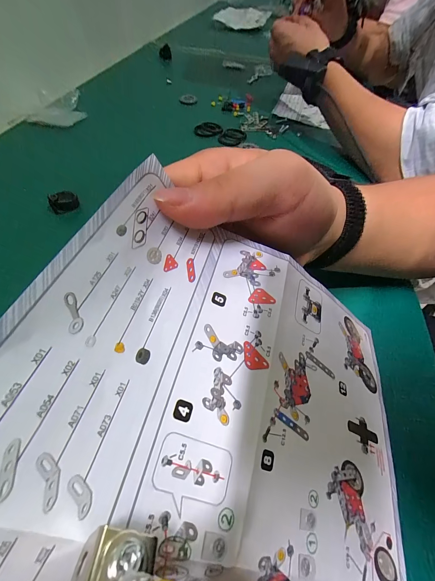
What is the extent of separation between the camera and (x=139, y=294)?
9.0 cm

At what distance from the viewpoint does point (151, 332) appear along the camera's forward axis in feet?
0.28

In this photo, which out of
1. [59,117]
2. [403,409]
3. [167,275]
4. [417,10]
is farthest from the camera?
[417,10]

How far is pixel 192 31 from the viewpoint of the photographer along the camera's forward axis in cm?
80.3

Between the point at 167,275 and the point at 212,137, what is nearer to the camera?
the point at 167,275

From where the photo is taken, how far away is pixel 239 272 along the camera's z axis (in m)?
0.12

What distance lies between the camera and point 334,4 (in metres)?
0.43

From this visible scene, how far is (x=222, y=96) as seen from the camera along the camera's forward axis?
0.48 m

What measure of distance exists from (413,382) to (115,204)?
28.9 centimetres

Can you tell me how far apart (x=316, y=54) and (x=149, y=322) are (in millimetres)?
473

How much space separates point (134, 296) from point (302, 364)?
0.256 ft

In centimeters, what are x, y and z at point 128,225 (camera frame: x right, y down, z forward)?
(-3.4, -2.5, 9.4)

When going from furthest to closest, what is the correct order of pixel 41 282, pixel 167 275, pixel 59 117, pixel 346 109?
1. pixel 59 117
2. pixel 346 109
3. pixel 167 275
4. pixel 41 282

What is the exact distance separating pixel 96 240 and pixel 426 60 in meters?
0.74

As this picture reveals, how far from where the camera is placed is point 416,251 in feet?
0.69

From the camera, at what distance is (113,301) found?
3.27 inches

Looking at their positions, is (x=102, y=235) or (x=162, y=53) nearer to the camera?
(x=102, y=235)

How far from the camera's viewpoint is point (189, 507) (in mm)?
69

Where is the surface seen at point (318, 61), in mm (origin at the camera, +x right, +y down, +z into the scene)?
(143, -323, 349)

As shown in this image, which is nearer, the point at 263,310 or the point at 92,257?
the point at 92,257

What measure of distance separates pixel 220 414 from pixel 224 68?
0.75 metres

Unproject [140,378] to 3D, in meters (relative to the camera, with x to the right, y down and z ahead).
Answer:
(-0.024, 0.028, 0.078)
